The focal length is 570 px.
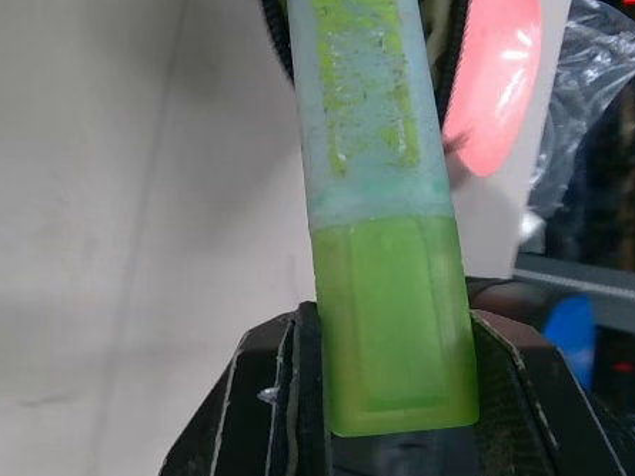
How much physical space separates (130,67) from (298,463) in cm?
19.1

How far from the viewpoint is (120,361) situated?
0.231 metres

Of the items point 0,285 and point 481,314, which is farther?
point 0,285

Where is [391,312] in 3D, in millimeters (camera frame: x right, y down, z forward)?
(12, 12, 87)

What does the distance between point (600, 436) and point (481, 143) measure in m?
0.366

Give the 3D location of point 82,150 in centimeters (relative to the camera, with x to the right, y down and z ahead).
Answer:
(-8.5, -3.1, 20.6)

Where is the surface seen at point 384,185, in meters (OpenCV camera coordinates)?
(0.011, -0.008, 0.093)

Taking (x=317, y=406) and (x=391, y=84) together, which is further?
(x=391, y=84)

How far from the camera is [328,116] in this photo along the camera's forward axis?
0.319 feet

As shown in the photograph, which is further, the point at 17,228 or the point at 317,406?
the point at 17,228

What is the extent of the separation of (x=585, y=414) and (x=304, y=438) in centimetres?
3.3

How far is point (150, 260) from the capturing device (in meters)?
0.236

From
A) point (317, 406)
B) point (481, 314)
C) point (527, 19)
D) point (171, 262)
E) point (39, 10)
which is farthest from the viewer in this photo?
point (527, 19)

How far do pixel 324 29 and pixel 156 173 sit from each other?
14.7 centimetres

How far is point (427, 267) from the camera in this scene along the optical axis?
89 millimetres

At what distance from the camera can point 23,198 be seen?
19.1cm

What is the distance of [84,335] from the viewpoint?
0.711 ft

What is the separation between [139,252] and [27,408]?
0.071 meters

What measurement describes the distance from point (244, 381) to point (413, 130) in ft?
0.166

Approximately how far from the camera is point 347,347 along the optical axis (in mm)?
88

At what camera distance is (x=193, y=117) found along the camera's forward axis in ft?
0.792

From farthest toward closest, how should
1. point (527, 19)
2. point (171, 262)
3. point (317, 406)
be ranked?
point (527, 19), point (171, 262), point (317, 406)

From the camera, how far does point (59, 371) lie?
21.0cm
